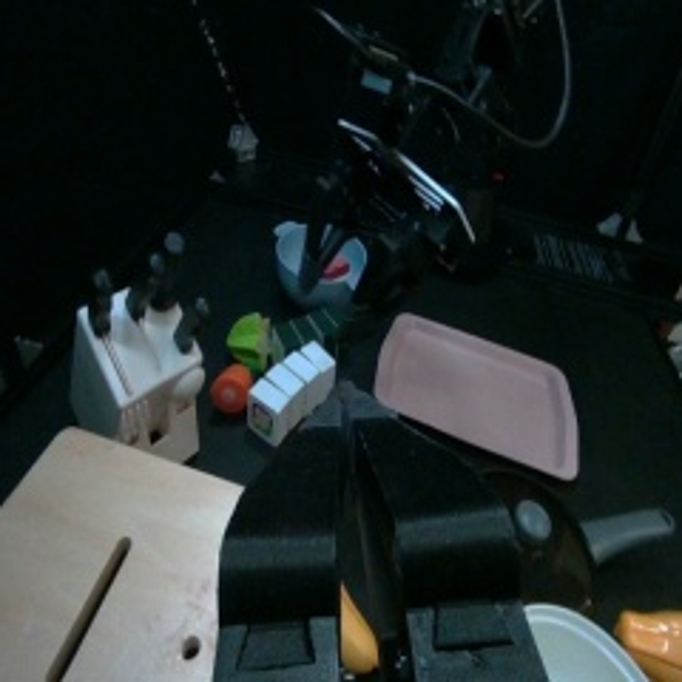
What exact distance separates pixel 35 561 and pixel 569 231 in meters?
0.850

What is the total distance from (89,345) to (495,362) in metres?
0.448

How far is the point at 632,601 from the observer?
37.5cm

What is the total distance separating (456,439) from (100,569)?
1.153 ft

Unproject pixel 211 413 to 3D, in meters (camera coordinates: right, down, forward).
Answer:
(-0.130, 0.055, 0.445)

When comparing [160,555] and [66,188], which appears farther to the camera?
[66,188]

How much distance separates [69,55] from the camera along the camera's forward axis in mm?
427

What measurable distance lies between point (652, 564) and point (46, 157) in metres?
0.635

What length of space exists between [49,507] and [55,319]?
0.971 ft

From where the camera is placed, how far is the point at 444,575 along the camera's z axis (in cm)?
7.2

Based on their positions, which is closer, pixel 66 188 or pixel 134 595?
pixel 134 595

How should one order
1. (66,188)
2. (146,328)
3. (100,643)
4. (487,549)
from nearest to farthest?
(487,549) → (100,643) → (146,328) → (66,188)

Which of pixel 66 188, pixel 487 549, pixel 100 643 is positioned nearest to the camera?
pixel 487 549

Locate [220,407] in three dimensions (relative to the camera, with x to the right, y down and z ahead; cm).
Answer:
(-12.0, 5.0, 44.0)

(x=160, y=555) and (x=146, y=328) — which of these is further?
(x=146, y=328)

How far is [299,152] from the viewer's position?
827 mm

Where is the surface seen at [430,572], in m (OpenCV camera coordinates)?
(0.014, 0.028, 0.072)

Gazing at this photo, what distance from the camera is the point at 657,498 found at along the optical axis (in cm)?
45.3

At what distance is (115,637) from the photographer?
0.197 metres

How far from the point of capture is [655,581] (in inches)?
15.37

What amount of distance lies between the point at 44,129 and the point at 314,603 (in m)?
0.480

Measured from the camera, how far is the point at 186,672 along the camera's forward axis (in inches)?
7.54

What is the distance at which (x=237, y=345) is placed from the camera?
0.487m
